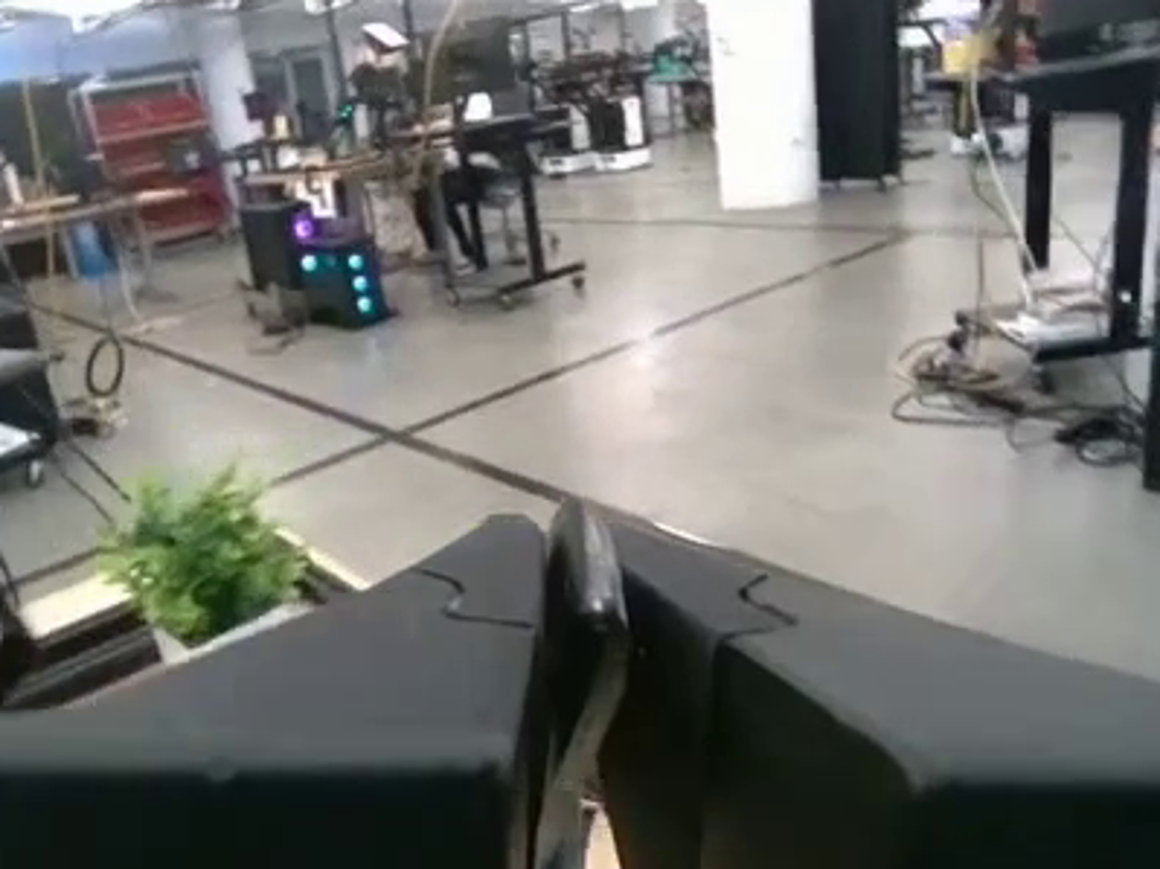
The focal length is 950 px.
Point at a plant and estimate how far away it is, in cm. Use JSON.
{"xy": [199, 559], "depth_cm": 53.8}
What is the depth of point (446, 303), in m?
4.89
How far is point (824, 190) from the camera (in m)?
5.90
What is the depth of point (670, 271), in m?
4.89
